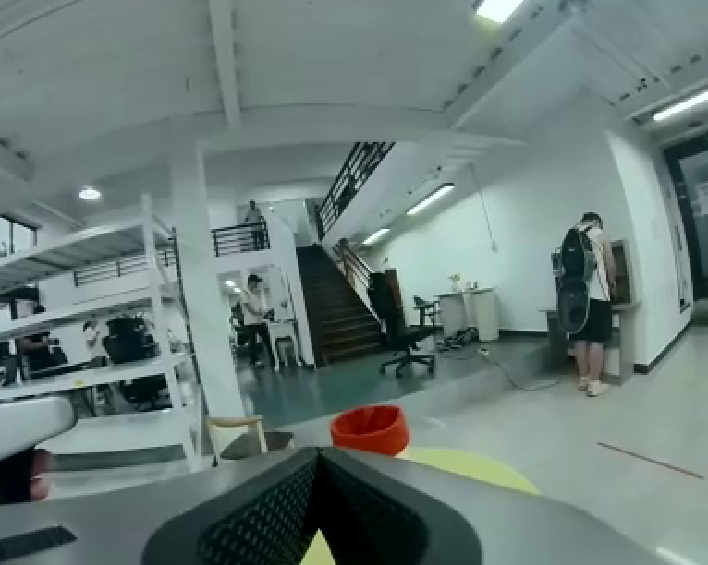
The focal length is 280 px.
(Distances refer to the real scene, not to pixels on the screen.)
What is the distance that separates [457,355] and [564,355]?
1.220 m

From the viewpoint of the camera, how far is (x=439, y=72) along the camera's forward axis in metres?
1.912

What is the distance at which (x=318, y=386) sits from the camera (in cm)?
272.6

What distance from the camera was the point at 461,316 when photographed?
3.937m

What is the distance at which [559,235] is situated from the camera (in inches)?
106.93

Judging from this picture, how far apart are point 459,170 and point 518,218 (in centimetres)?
120.3

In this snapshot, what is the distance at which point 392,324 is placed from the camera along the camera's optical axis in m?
2.748

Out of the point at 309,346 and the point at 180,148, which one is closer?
the point at 180,148

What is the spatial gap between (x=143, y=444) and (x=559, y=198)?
4.044 metres

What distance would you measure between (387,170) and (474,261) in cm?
178.1

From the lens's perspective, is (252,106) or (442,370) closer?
(252,106)

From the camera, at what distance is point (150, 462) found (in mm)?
1476

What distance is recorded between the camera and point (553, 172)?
2.639m

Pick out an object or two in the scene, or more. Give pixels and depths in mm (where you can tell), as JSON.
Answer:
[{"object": "table", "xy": [479, 469], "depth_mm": 560}, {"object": "container", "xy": [372, 427]}]

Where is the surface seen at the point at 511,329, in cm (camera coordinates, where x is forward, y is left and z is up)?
(347.2, -210.6, -59.6)

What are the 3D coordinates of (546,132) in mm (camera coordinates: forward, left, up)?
(2597, -2102, 1662)

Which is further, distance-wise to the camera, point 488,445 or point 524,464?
point 488,445

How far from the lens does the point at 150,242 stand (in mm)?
1231
